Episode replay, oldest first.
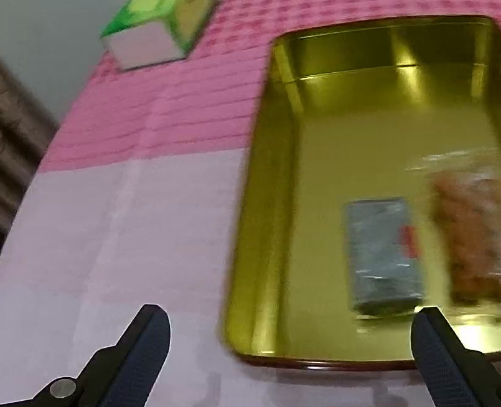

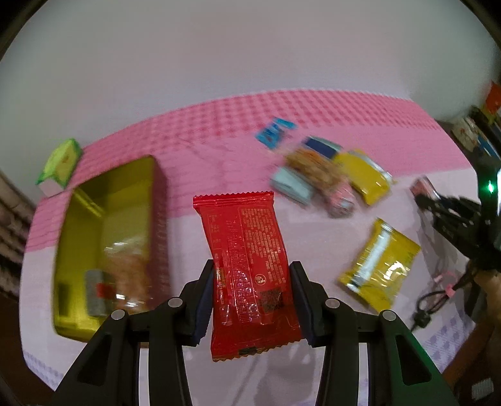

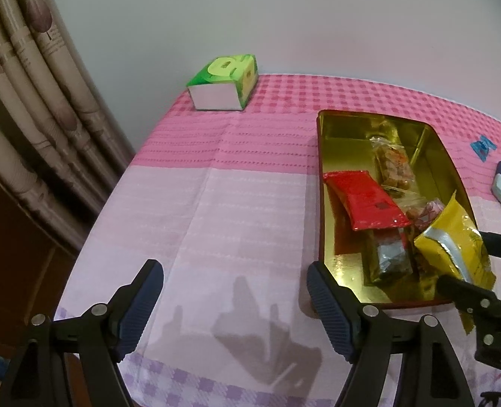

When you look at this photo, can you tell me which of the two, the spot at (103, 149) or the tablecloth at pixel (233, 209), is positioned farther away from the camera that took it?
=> the spot at (103, 149)
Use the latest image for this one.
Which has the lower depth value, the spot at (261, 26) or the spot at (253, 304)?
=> the spot at (253, 304)
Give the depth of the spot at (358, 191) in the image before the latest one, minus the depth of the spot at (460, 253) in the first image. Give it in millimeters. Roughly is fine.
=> 55 mm
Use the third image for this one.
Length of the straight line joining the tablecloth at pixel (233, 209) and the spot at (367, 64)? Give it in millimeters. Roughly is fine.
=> ~430 mm
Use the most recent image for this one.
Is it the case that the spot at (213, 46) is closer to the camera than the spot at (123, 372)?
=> no
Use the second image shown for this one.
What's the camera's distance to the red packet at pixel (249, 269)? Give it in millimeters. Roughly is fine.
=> ~110 mm
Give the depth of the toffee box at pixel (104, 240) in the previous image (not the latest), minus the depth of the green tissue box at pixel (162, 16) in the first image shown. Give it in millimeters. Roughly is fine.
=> -129 mm
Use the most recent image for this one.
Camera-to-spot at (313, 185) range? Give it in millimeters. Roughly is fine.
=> ~267 mm
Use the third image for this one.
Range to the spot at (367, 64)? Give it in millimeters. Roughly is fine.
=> ~386 mm
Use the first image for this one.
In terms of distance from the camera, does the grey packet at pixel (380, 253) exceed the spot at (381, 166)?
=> no
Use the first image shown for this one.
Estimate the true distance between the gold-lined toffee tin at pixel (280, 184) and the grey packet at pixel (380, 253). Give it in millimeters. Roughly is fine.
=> ~90 mm
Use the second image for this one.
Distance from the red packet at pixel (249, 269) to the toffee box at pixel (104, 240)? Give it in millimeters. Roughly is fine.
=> ~245 mm
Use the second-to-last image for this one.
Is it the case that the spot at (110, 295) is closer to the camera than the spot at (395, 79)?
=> yes
